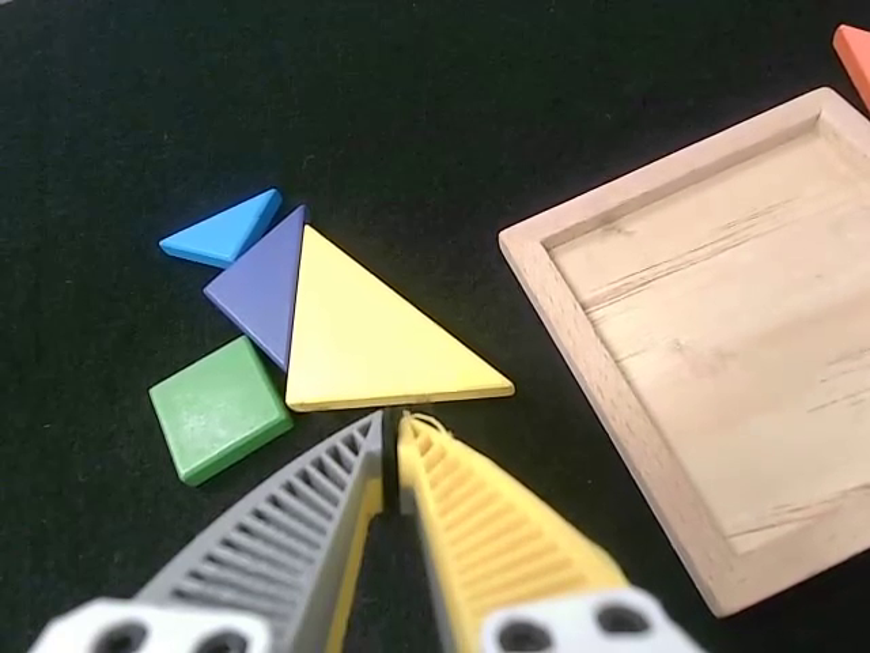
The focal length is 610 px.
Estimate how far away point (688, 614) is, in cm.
14.1
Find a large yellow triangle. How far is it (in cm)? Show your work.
Pixel: (369, 347)
Opposite edges: (332, 409), (411, 306)
Apparent size = sqrt((411 - 332)**2 + (409 - 306)**2) = 130 px
Actual size ~ 3.8 cm
Depth = focal length * actual size / apparent size = 610 * 3.8 / 130 = 17.8 cm
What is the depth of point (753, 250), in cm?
17.6
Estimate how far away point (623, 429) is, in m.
0.157
